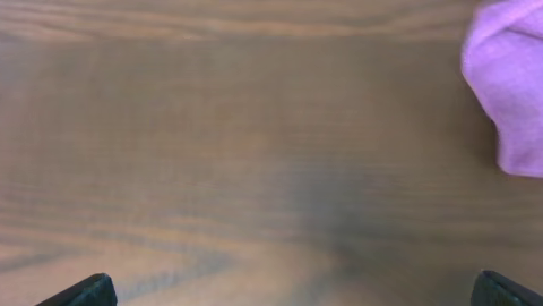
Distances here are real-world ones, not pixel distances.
point-to-point distance point <213, 52>–point <488, 232>	24.1 centimeters
point <475, 224>/point <213, 52> closer to camera	point <475, 224>
real distance point <112, 139> to point <31, 142>	6.4 centimeters
